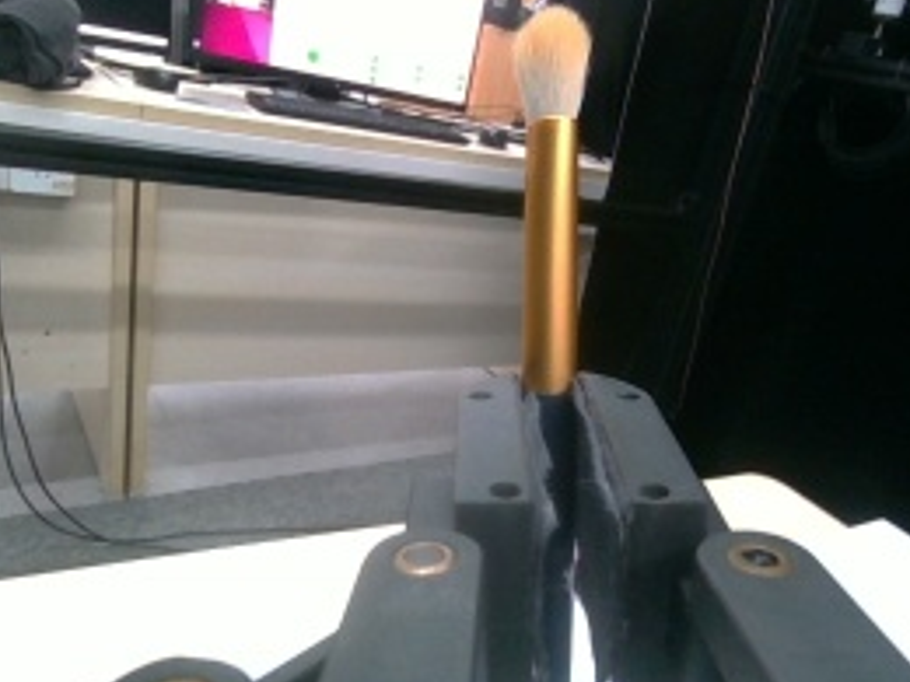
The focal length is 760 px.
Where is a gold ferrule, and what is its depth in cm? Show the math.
Pixel: (551, 208)
Opposite edges: (549, 120), (549, 393)
Apparent size = 393 − 120 = 273 px
Real size ≈ 4.0 cm
Distance = focal length × real size / apparent size = 760 × 4.0 / 273 = 11.1 cm
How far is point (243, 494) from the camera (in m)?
1.593
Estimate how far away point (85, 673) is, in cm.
31.0
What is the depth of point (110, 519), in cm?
142.4
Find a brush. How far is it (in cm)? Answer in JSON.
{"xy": [551, 295], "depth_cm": 10.8}
